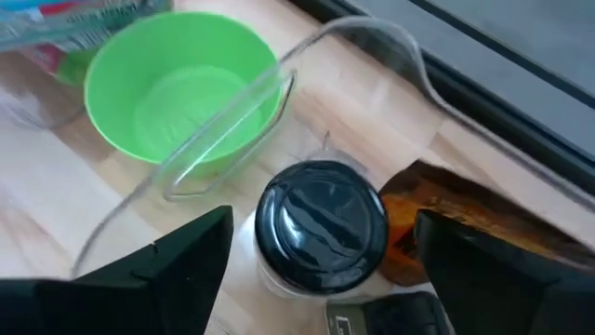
How far am I from the black lid at column 320, row 223, measured at the fingertips? Roughly is fine.
~0.01 m

